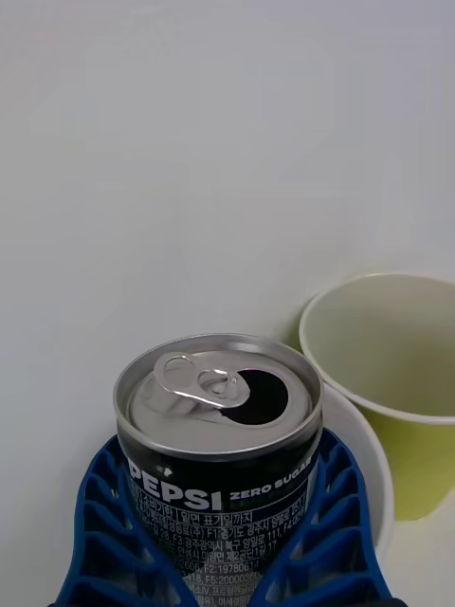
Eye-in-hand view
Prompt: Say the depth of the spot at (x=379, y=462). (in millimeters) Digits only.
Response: 262

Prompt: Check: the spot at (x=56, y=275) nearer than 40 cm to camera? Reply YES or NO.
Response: YES

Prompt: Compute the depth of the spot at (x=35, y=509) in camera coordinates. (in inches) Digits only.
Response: 11.7

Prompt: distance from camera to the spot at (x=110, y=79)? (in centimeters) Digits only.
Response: 24.0

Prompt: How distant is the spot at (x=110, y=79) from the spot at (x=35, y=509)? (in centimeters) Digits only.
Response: 32.7

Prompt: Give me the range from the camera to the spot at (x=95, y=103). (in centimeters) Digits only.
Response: 23.9

